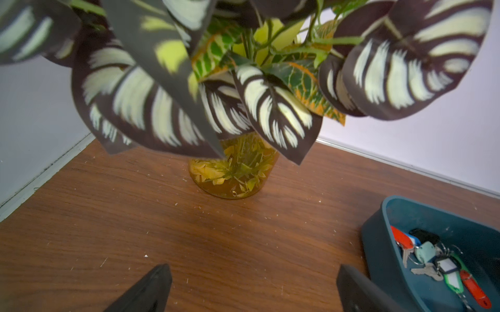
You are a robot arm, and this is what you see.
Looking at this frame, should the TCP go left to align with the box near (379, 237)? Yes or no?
no
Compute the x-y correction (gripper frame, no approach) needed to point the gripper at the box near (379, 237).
right 177 millimetres / down 99 millimetres
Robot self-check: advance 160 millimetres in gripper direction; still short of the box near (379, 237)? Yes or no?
no
